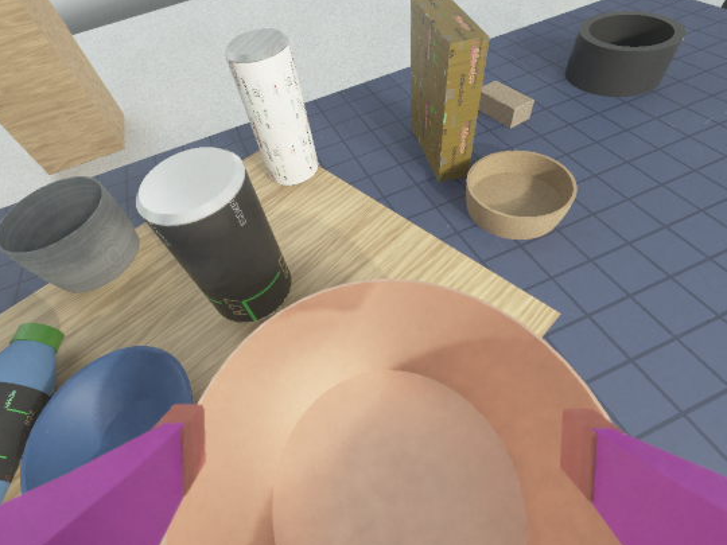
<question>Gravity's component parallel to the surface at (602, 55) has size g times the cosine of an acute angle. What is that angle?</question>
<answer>1°.</answer>
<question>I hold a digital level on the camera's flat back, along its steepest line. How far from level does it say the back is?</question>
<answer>35°.</answer>
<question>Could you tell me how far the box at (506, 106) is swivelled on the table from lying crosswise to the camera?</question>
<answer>59°.</answer>
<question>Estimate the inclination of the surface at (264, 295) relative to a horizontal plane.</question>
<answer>90°.</answer>
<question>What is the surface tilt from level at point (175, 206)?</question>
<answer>1°.</answer>
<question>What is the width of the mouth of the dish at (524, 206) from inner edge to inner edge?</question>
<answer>7.8 centimeters.</answer>
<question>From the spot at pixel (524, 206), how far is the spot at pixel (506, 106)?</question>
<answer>13.0 centimeters.</answer>
